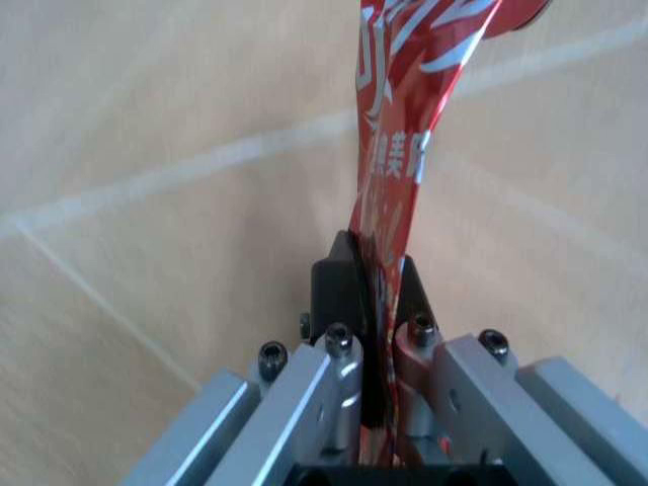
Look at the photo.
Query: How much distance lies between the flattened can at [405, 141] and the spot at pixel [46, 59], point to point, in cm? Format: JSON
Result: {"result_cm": 30.3}
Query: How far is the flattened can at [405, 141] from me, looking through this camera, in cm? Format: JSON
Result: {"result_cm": 8.6}
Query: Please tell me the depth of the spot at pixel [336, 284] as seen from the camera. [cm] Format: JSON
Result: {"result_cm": 11.1}
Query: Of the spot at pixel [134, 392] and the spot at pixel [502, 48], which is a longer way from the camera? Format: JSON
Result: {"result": "spot at pixel [502, 48]"}
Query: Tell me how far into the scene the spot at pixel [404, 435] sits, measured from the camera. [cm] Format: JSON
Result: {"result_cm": 9.5}
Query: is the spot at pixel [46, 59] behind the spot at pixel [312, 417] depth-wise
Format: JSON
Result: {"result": true}
